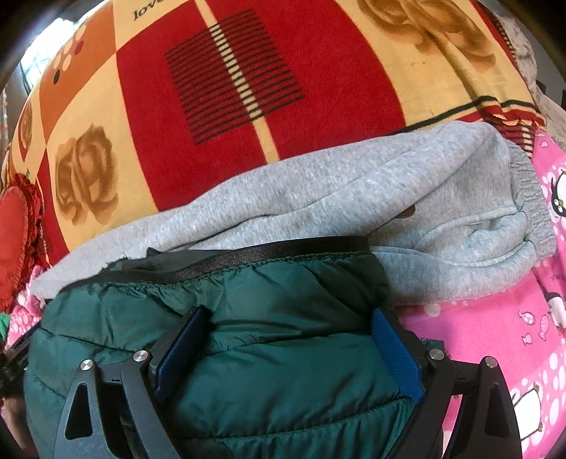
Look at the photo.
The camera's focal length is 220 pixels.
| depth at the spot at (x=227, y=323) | 10.7 cm. |
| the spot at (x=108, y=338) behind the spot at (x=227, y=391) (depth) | 3.9 cm. |
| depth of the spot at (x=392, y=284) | 12.3 cm. |
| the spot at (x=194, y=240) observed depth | 16.3 cm. |
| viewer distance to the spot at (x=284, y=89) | 16.1 cm. |
